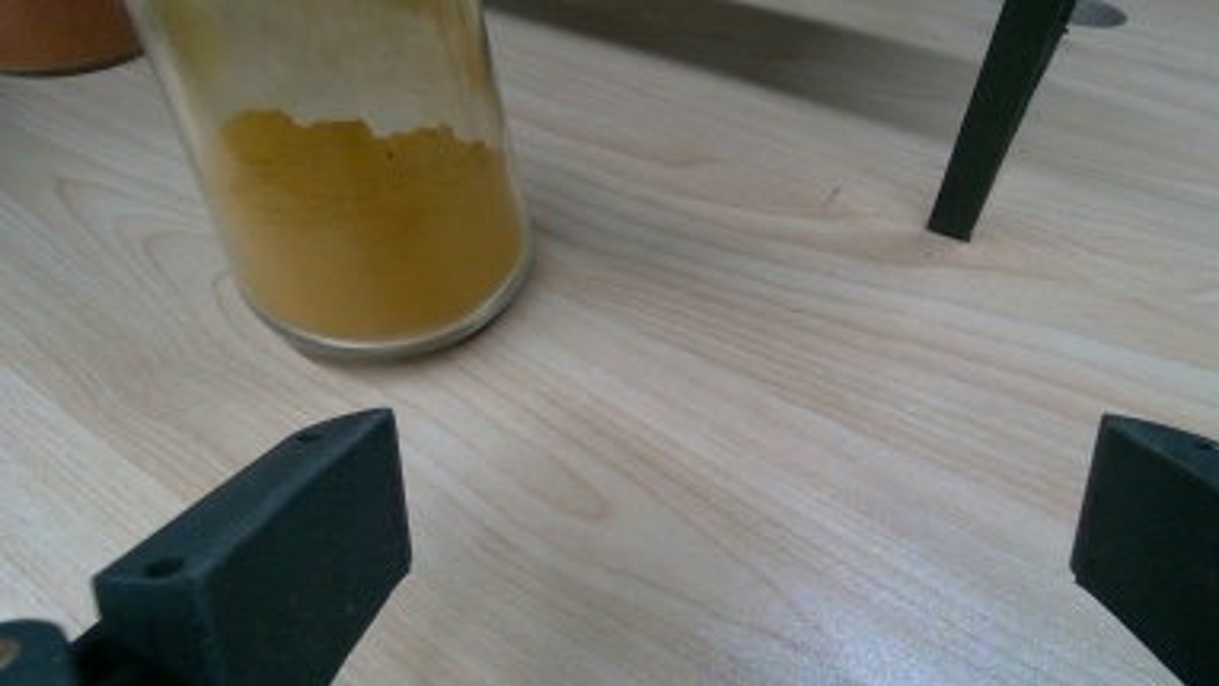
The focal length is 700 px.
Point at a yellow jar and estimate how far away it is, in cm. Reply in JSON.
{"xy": [365, 177], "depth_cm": 11.0}
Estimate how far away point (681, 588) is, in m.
0.109
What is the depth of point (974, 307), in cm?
15.5
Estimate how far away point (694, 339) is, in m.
0.144
